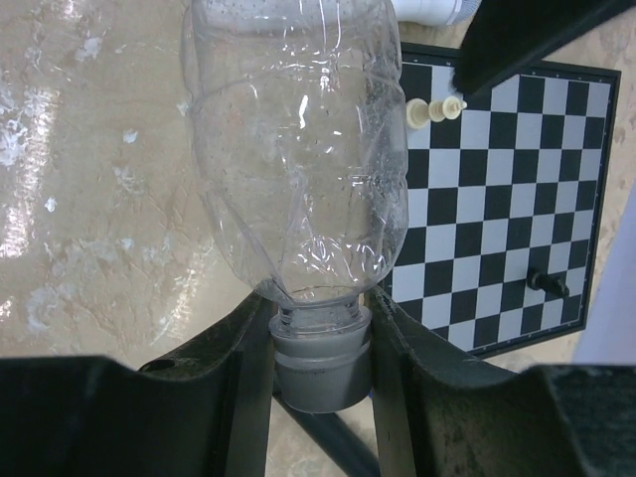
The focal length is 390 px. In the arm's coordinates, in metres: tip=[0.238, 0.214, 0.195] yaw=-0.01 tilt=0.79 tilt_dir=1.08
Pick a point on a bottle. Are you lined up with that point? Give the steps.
Bottle: pixel (299, 109)
Going straight down, the gripper lands at: (229, 226)
Gap right in the picture ≈ -0.024 m (as if seen from straight overhead; perspective puts the point's pixel right of the landing spot)
Gap up in the picture ≈ 0.060 m
Picture right, in the arm's axes = (cos(yaw), sin(yaw)) = (cos(-0.01), sin(-0.01)) = (1.000, -0.010)
Picture up, in the arm's axes = (-sin(yaw), cos(yaw)) = (0.010, 1.000)
Move = gap right · picture right + gap up · picture up = -0.024 · (1.000, -0.010) + 0.060 · (0.010, 1.000) = (-0.023, 0.060) m
Target = tip + move = (0.238, 0.214) + (-0.023, 0.060) = (0.215, 0.274) m
Length of the move = √((-0.023)² + 0.060²) = 0.064 m
Lined up (within 0.02 m)? 0.064 ≥ 0.02, so no
